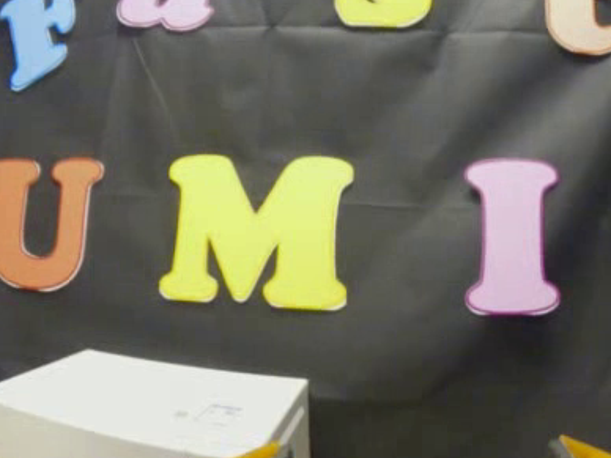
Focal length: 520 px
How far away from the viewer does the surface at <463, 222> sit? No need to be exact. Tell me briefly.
Looks like 921mm.
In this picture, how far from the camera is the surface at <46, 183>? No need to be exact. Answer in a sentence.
It's roughly 1055mm from the lens.
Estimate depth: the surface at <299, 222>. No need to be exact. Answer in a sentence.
The depth is 968mm.
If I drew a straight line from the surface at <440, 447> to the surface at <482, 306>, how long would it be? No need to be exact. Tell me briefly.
Best guess: 336mm.
